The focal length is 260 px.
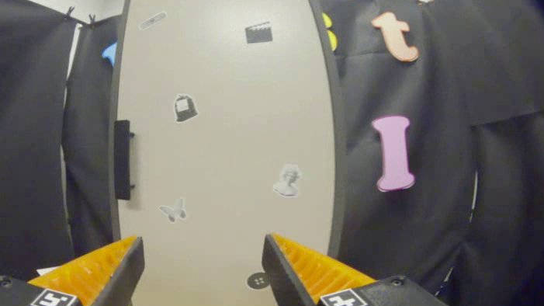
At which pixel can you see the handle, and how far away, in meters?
[123,159], 0.351 meters

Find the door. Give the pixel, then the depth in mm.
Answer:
(230, 152), 355 mm

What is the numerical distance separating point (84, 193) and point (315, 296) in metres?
1.15

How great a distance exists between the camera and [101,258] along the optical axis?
94 mm

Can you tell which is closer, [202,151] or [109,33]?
[202,151]

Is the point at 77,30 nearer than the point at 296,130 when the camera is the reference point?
No

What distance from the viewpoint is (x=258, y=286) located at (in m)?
0.36

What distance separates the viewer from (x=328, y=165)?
0.36 meters

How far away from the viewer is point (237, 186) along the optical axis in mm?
357

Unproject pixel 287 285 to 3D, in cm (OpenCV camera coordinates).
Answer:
(1.2, 7.2, 10.6)

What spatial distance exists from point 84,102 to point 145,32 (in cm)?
79.5

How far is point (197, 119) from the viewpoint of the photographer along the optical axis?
35.8 cm

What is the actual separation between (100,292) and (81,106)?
3.823 ft

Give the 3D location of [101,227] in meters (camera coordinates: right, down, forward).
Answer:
(-0.717, 0.389, 0.856)

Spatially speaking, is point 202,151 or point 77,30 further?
point 77,30

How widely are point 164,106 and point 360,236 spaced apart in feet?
2.78

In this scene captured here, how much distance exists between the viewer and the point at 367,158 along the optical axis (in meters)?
0.88

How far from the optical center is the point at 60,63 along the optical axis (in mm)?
773

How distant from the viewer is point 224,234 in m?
0.36
